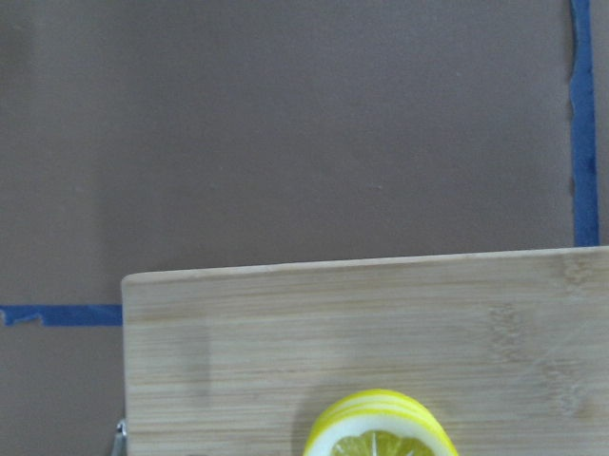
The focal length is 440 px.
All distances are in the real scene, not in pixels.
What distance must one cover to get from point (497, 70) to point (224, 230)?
0.145 meters

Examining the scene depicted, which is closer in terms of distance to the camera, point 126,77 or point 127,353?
point 127,353

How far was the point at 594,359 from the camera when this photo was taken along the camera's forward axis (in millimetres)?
175

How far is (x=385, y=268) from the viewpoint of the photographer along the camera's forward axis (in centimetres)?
18.3

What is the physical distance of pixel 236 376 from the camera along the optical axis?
18.7 cm

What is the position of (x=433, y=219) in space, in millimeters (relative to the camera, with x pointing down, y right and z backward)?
(-3, 58, -200)

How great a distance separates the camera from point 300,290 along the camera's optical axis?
186 millimetres

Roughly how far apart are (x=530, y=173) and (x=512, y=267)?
0.155ft

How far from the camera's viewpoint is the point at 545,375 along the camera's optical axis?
17.7 cm

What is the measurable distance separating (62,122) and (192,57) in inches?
2.83

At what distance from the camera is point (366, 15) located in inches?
8.04

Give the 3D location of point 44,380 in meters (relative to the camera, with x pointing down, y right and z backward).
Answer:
(0.075, -0.127, -0.214)

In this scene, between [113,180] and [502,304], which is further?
[113,180]

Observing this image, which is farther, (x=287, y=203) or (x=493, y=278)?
(x=287, y=203)

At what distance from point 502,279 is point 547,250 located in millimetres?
22

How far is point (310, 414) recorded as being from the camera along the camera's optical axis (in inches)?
7.25

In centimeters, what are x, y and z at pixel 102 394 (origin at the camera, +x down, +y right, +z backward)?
(8.1, -9.8, -21.1)

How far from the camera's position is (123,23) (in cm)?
21.4

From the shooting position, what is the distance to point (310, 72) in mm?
206

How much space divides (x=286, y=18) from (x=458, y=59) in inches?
3.21
